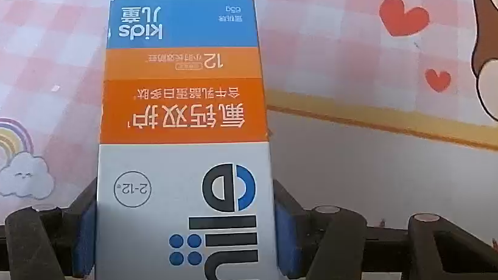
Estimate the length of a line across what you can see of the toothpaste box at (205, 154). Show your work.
Real size ≈ 4.8 cm
Opposite edges: (98, 158), (270, 153)
Apparent size = sqrt((270 - 98)^2 + (158 - 153)^2) = 172 px
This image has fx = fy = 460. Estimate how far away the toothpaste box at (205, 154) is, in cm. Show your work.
Depth = focal length * real size / apparent size = 460 * 4.8 / 172 = 12.8 cm
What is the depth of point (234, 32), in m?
0.144
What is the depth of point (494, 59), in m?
0.238
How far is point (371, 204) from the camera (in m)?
0.214
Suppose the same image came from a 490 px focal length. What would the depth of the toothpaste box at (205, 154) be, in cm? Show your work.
Depth = focal length * real size / apparent size = 490 * 4.8 / 172 = 13.7 cm
